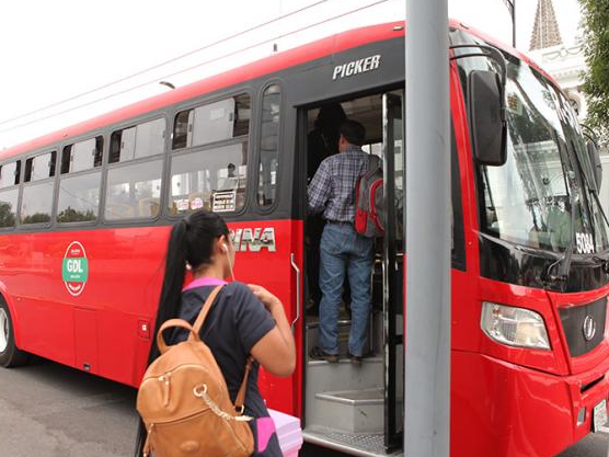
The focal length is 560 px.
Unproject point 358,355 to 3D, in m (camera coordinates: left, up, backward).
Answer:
(-0.39, -0.91, -4.01)

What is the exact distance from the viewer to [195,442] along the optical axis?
181cm

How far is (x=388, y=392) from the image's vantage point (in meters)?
3.60

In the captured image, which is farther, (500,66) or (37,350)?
(37,350)

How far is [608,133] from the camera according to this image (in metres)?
13.6

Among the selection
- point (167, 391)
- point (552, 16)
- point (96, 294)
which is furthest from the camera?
point (552, 16)

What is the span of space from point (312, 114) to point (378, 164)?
102 cm

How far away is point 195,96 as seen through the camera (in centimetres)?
505

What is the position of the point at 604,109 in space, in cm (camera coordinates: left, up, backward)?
(-690, 275, -1292)

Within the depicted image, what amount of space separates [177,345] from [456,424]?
1.97 metres

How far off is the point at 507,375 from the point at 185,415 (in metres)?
1.97

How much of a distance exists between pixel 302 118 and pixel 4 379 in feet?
18.9

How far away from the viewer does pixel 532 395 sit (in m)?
3.11

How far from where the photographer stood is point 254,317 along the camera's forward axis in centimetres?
198

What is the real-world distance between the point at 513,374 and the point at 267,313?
1727 millimetres

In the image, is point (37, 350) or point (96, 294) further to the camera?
point (37, 350)

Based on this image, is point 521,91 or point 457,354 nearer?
point 457,354

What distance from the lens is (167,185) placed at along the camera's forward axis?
5206mm

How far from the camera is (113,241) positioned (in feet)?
18.9

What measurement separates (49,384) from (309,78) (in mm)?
5408

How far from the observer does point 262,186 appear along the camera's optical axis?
4.34 meters

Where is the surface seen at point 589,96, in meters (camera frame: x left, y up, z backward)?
(-6.89, 3.18, -13.55)

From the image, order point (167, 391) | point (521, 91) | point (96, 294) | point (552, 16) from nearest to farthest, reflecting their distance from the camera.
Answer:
point (167, 391), point (521, 91), point (96, 294), point (552, 16)
